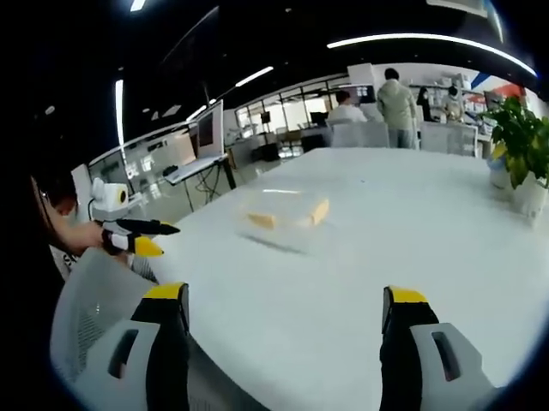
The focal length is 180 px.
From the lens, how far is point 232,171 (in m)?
4.89

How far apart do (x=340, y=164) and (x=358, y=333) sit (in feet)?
2.37

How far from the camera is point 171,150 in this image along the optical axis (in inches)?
178.90

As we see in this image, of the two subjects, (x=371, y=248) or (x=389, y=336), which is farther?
(x=371, y=248)

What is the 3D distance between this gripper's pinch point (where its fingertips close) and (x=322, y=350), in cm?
11.6

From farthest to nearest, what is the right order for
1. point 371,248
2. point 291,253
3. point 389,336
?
point 291,253
point 371,248
point 389,336

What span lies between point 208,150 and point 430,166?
100.5 centimetres

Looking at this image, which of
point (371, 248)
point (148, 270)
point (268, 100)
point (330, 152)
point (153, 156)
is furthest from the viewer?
point (268, 100)

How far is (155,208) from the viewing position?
12.473ft

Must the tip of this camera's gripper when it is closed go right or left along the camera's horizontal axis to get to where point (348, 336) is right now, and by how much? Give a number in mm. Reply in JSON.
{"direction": "right", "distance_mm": 67}

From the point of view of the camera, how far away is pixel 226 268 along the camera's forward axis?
322 mm

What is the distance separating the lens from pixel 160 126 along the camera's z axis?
456.1 cm

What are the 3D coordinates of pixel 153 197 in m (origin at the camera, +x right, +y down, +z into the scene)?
(-3.535, -0.300, 4.085)

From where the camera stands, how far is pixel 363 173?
2.041ft

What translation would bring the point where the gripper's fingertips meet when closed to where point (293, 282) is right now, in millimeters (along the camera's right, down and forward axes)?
(7, 59, 135)

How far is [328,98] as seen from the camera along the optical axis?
4.92 meters

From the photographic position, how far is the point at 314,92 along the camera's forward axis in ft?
16.08

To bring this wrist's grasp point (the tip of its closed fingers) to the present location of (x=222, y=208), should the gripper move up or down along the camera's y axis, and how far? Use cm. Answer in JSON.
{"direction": "up", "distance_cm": 5.5}

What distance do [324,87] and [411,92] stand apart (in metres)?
4.01

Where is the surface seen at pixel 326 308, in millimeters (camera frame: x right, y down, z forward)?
(58, 132, 208)

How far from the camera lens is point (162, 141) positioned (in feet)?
14.56

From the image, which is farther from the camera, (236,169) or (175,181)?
(236,169)

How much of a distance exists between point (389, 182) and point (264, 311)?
1.669 ft

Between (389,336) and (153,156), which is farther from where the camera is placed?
(153,156)

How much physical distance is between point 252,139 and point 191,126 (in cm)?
206.2

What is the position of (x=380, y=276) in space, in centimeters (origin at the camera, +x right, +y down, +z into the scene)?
(14.6, 10.1, 22.9)

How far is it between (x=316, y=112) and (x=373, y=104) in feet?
8.03
